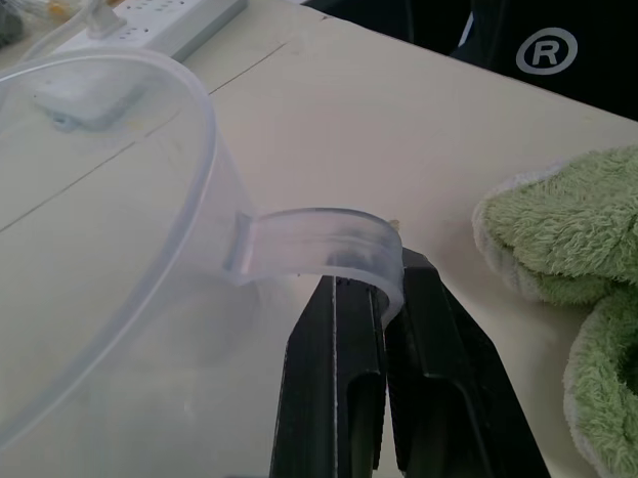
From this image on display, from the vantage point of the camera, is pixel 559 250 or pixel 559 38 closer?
pixel 559 250

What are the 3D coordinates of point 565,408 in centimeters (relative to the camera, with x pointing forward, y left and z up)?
(11.6, -7.1, -4.9)

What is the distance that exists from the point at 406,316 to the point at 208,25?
32.6 centimetres

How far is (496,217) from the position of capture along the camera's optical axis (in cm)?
13.9

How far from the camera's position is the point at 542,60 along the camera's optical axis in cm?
35.8

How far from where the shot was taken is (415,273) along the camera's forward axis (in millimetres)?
76

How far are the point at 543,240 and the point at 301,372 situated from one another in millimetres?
98

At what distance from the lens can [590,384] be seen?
11.5 centimetres

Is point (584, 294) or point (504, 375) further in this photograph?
point (584, 294)

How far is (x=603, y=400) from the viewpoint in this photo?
4.37 inches

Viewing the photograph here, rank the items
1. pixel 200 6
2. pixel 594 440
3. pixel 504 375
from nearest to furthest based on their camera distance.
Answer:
pixel 504 375, pixel 594 440, pixel 200 6

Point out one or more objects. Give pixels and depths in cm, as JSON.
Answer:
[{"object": "green cloth", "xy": [572, 257], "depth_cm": 11.7}]

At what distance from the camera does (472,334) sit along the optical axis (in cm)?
6.7

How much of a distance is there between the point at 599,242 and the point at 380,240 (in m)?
0.078

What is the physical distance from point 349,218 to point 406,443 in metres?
0.040

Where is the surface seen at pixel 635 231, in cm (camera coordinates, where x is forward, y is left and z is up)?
(10.8, -8.5, 0.2)

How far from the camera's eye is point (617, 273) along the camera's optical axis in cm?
11.2

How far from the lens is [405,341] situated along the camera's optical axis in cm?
6.5
